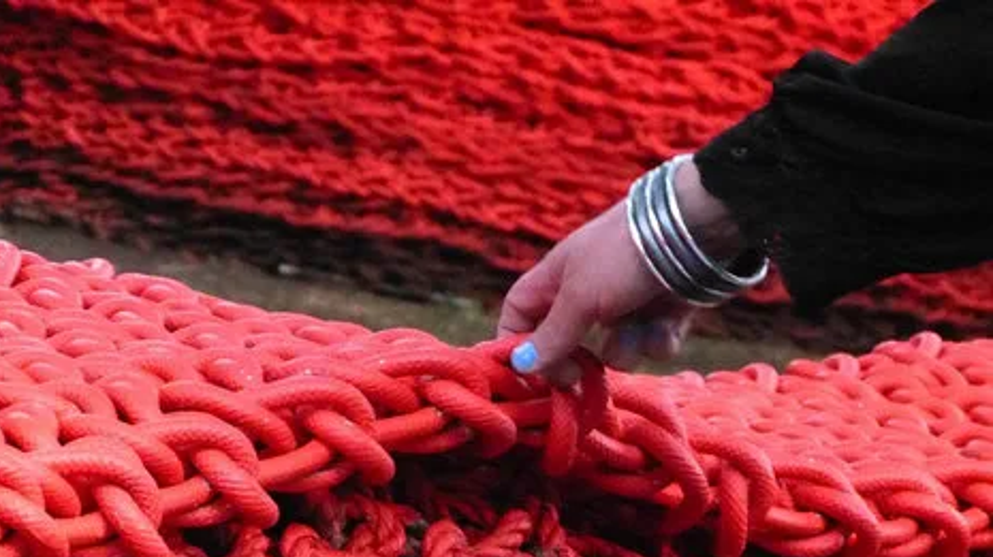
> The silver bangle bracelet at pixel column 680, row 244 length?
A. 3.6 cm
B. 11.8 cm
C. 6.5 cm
C.
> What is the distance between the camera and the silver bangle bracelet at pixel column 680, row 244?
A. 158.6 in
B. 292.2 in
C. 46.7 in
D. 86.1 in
C.
